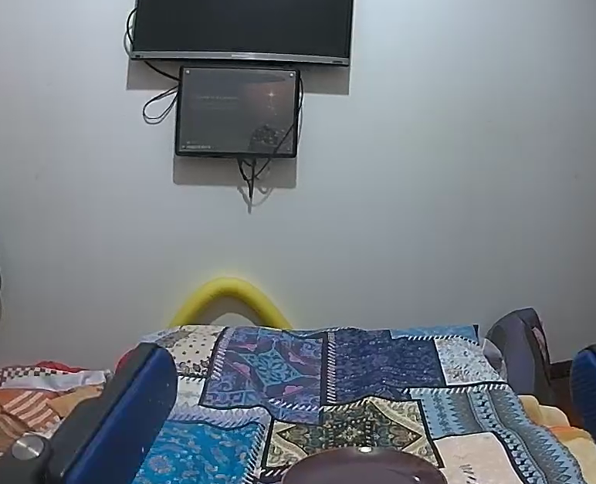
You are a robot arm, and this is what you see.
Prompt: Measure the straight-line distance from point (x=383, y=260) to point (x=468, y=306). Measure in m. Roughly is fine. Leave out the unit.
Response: 0.4

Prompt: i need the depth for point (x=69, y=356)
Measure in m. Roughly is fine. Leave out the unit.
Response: 1.6

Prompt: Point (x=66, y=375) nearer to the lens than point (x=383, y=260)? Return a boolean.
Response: True

